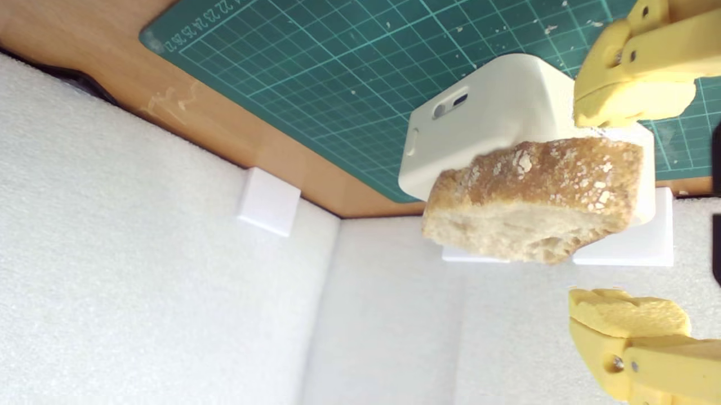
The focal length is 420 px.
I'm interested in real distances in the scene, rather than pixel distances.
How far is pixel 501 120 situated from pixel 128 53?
0.29 metres

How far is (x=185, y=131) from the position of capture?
0.45 meters

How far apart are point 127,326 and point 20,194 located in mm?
150

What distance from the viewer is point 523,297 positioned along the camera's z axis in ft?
1.34

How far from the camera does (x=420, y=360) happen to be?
46.2cm

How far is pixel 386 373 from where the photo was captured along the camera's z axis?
1.589 ft

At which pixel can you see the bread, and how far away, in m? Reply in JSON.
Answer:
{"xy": [534, 203], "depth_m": 0.194}

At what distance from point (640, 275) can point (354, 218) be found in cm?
35.3

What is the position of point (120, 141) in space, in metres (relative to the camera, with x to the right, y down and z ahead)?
(-0.222, -0.070, 0.410)

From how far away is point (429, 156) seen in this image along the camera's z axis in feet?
0.89

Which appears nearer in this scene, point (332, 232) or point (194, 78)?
point (194, 78)

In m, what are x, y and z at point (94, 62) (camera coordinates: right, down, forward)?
(-0.215, -0.128, 0.357)

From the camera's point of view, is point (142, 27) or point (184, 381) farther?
point (184, 381)

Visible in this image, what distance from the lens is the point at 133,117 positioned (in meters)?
0.42

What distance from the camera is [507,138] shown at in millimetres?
219

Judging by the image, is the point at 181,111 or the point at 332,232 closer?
the point at 181,111

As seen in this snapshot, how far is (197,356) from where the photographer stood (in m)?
0.45

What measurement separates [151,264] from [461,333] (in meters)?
0.33
